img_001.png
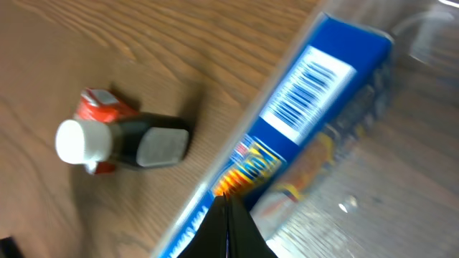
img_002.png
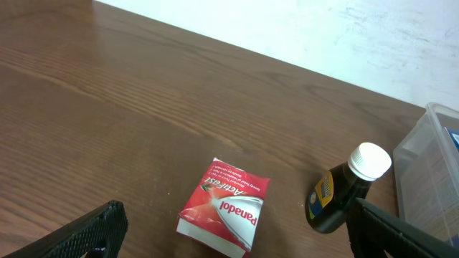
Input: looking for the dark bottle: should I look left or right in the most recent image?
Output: right
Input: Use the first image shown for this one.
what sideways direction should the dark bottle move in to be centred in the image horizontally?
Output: right
